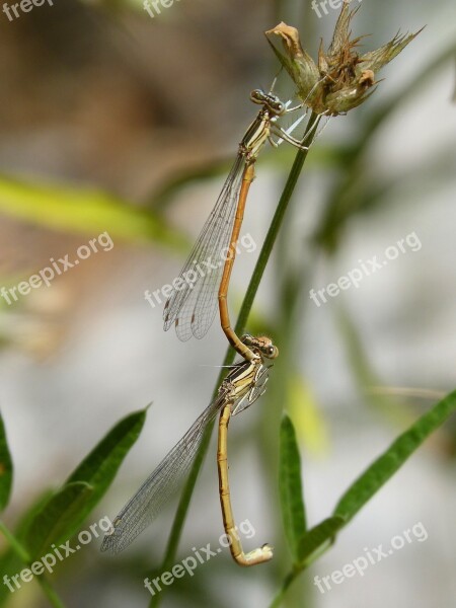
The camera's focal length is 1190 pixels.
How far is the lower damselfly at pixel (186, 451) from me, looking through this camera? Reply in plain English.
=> Estimated at 0.140m.
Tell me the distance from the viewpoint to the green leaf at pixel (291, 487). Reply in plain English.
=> The depth is 0.136m.
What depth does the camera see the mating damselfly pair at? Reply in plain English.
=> Approximately 0.150m.
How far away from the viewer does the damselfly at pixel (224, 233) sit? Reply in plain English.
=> I'd say 0.147m.
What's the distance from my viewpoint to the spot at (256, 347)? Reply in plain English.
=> 0.129m.
